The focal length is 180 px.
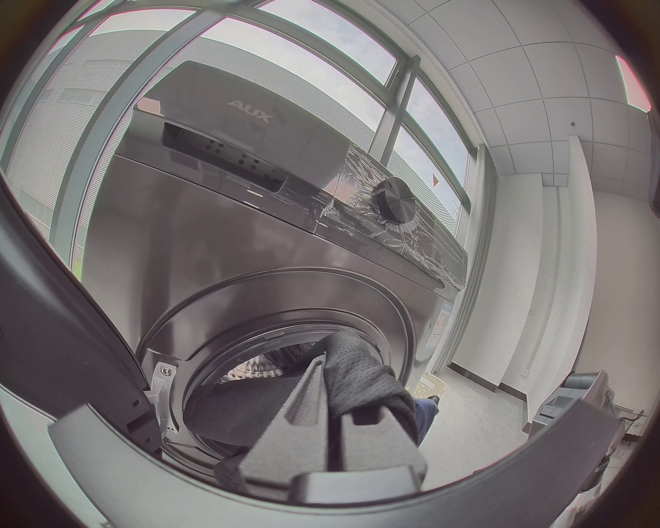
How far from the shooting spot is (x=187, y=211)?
12.1 cm

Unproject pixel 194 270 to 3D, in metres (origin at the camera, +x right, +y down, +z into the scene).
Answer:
(-0.118, 0.006, 0.132)

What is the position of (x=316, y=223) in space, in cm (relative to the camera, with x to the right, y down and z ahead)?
(-1.3, -3.9, 17.2)

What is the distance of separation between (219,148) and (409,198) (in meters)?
0.215

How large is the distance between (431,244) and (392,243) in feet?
0.303

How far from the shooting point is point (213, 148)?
116 mm

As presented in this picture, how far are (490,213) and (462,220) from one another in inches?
16.75

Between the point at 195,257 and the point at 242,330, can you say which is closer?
the point at 195,257

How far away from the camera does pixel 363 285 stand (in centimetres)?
22.2

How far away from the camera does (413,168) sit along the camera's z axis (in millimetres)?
1263

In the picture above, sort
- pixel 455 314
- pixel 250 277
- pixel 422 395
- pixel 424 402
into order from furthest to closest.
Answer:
pixel 455 314
pixel 422 395
pixel 424 402
pixel 250 277

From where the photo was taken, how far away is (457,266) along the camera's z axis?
31.7cm

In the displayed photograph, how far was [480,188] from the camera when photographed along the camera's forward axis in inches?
62.69

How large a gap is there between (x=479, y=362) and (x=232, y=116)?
8.701 ft

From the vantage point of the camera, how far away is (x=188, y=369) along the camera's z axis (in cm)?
14.1

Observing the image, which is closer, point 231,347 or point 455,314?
point 231,347

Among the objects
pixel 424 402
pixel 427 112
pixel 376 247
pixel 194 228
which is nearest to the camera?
pixel 194 228

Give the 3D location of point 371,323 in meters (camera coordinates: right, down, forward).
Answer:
(0.060, 0.087, 0.248)

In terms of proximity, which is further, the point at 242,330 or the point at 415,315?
the point at 415,315

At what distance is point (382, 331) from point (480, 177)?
2.441m

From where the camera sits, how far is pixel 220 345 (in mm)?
156

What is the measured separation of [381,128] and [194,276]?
4.669ft

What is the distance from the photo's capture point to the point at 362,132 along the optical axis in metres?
1.050
